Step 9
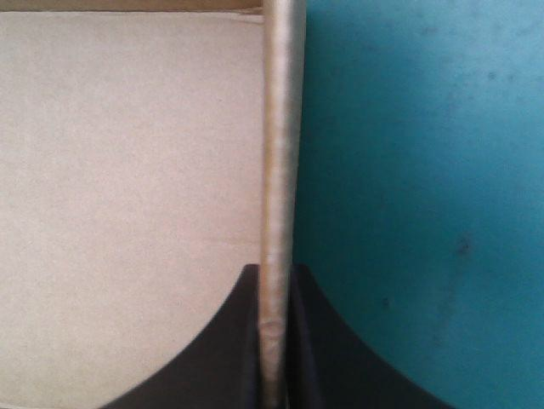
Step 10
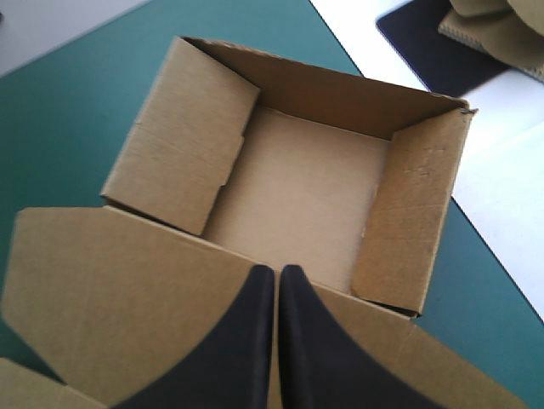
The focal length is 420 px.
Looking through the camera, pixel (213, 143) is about 39.7 centimetres away.
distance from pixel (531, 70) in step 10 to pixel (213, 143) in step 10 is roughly 35.1 centimetres
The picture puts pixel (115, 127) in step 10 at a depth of 53.0 centimetres.
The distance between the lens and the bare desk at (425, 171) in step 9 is 15.1 centimetres.
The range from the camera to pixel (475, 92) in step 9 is 14.1 centimetres.
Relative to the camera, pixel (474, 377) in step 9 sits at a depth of 15.4 centimetres.
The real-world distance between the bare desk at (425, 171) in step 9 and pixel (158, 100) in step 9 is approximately 11.3 centimetres.
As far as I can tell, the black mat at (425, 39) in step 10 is 50.2 centimetres from the camera.
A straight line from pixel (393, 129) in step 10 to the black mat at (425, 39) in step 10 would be 15.4 centimetres long.
